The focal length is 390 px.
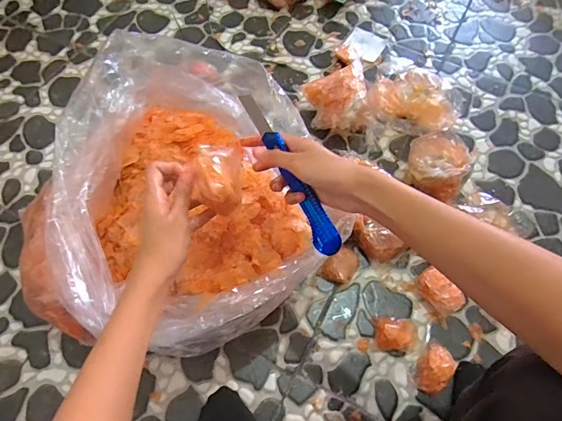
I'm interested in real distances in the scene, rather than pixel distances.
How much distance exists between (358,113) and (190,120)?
13.27 inches

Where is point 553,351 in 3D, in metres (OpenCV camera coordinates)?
(0.178, 0.092, 0.255)

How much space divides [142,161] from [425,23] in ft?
2.559

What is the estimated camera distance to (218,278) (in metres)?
0.467

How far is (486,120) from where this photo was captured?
2.738ft

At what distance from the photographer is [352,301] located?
27.19 inches

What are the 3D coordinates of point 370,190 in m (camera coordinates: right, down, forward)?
(0.077, -0.017, 0.331)

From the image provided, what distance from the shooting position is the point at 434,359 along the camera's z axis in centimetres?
62.4

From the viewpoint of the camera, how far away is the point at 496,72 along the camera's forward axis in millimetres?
878

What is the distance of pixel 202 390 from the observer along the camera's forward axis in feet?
2.044

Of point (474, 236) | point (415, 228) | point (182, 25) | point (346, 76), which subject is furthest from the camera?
point (182, 25)

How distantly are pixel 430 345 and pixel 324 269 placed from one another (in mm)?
209

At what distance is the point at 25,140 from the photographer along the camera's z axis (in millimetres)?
803

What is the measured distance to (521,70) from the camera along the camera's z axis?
88.2 cm

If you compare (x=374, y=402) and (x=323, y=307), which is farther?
(x=323, y=307)

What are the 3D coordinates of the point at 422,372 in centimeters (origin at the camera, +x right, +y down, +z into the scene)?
(22.8, 26.0, 62.7)

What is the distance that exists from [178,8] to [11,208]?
606 mm

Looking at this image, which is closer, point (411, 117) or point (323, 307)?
point (323, 307)

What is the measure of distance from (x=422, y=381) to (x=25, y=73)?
3.367 ft

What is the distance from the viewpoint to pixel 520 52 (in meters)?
0.903

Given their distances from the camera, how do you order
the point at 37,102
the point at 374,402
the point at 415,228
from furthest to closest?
the point at 37,102 > the point at 374,402 > the point at 415,228

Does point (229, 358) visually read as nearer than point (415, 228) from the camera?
No

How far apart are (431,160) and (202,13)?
66.5 cm
